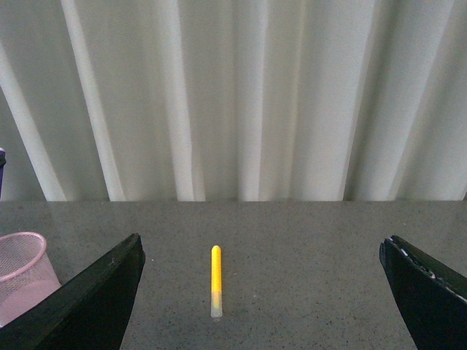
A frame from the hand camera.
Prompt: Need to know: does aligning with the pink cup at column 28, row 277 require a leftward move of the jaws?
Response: Yep

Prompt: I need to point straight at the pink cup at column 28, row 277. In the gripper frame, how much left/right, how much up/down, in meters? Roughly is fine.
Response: left: 0.27 / down: 0.22

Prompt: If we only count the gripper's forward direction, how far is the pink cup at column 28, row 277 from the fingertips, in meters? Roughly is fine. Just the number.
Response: 0.17

